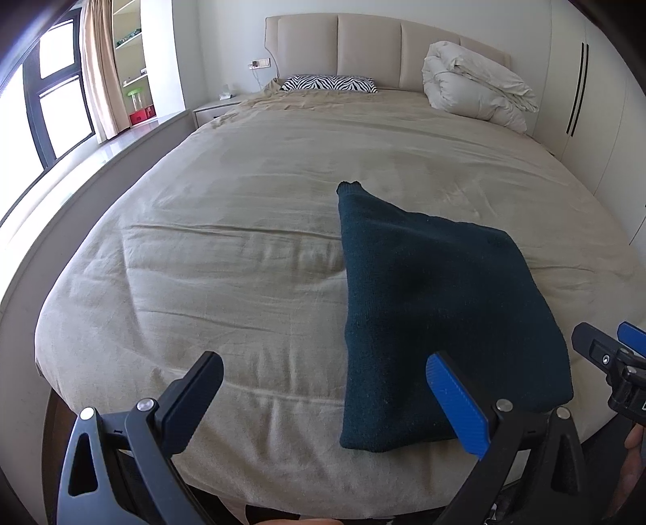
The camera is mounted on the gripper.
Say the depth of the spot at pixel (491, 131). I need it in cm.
~82.8 centimetres
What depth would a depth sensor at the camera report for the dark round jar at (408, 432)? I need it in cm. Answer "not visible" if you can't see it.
not visible
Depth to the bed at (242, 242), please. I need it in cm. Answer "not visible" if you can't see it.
~30.3 centimetres
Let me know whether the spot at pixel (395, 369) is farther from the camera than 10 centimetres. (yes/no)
yes
